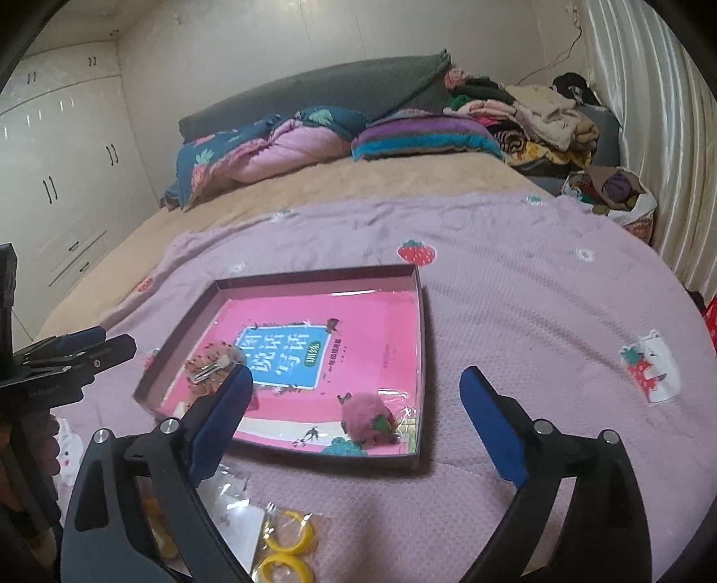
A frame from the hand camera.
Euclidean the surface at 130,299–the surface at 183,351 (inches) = 10.8
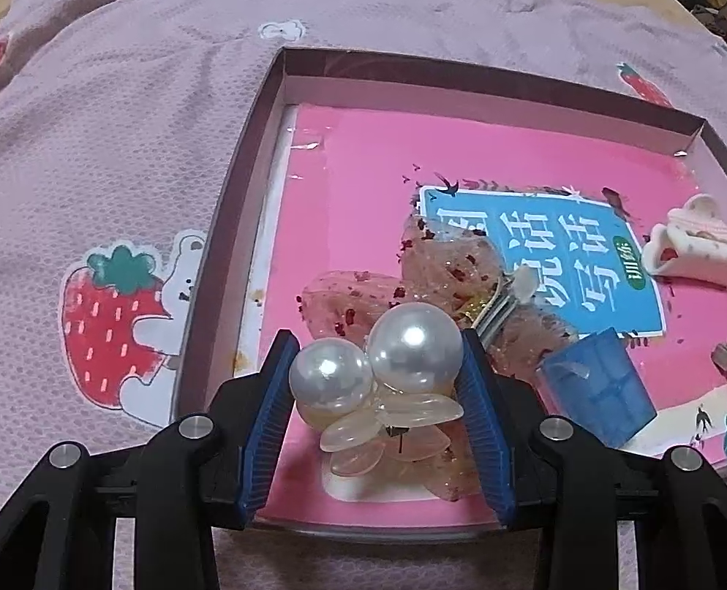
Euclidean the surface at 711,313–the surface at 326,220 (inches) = 8.4
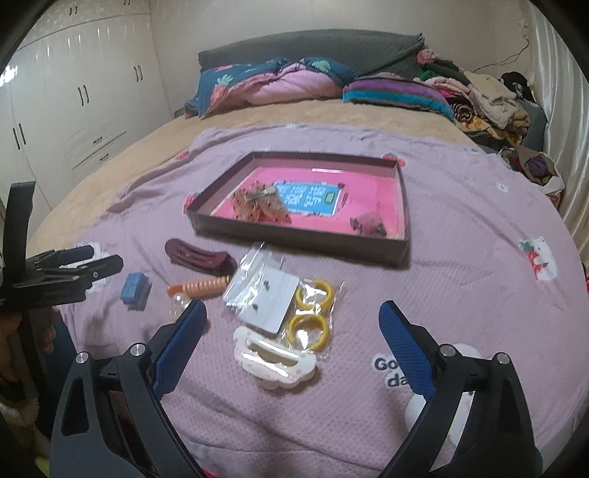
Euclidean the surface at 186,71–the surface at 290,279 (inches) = 114.7
